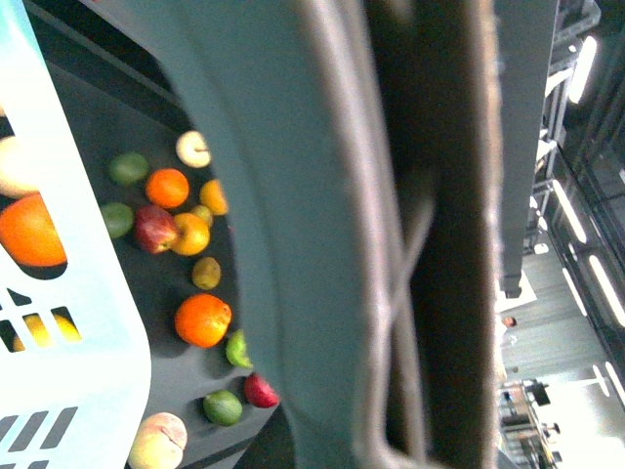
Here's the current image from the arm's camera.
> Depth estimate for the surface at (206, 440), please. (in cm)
68.1
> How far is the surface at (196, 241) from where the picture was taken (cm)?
74.2
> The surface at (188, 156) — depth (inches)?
34.3
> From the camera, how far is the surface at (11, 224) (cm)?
46.9
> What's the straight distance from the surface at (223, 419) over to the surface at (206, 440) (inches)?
1.7
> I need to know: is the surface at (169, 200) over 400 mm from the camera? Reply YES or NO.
YES
